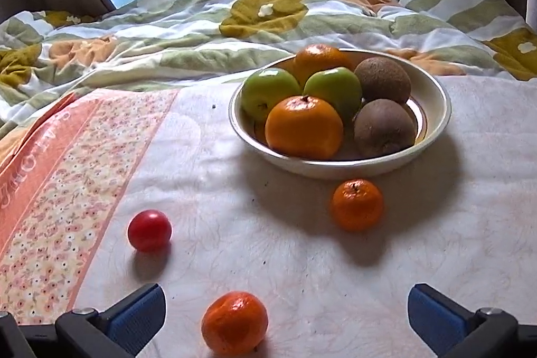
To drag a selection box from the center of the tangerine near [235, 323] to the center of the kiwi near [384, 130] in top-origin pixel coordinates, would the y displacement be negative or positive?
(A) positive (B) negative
(B)
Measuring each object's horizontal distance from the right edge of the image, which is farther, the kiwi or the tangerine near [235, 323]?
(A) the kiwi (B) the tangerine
(B)
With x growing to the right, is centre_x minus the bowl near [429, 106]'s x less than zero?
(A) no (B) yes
(B)
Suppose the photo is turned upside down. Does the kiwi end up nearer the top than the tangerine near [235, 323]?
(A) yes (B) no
(B)
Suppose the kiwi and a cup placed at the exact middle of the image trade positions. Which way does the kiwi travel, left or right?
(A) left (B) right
(A)
